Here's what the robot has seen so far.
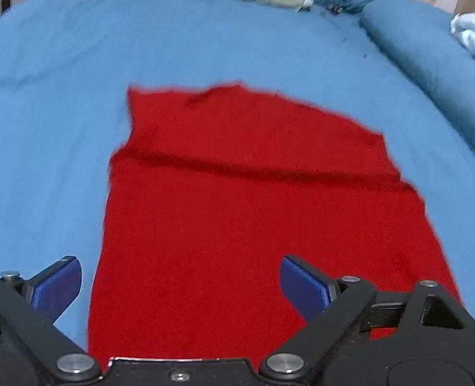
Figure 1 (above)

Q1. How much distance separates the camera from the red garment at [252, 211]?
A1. 399 millimetres

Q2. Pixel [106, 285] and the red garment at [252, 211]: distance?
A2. 183 millimetres

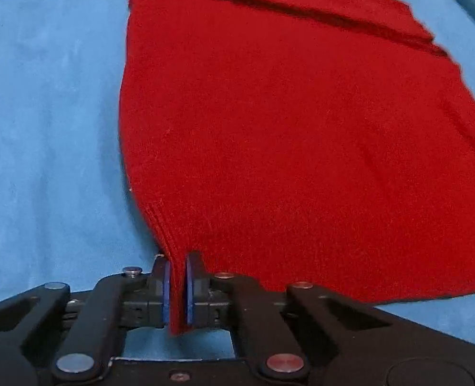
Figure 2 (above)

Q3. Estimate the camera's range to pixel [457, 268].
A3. 225 millimetres

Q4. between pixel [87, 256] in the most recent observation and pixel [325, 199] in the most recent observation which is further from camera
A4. pixel [325, 199] in the most recent observation

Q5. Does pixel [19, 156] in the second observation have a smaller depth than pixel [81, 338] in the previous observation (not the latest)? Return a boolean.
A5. true

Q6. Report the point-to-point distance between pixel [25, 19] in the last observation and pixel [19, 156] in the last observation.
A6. 163 millimetres

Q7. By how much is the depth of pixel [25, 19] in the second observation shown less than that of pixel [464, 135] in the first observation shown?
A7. 493 millimetres

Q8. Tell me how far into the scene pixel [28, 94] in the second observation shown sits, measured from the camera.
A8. 203 millimetres

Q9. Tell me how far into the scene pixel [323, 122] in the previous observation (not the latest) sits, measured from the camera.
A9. 601 millimetres

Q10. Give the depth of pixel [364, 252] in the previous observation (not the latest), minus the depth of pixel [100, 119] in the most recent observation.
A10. 189 millimetres

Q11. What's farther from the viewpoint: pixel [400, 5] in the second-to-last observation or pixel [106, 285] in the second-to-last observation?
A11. pixel [400, 5] in the second-to-last observation

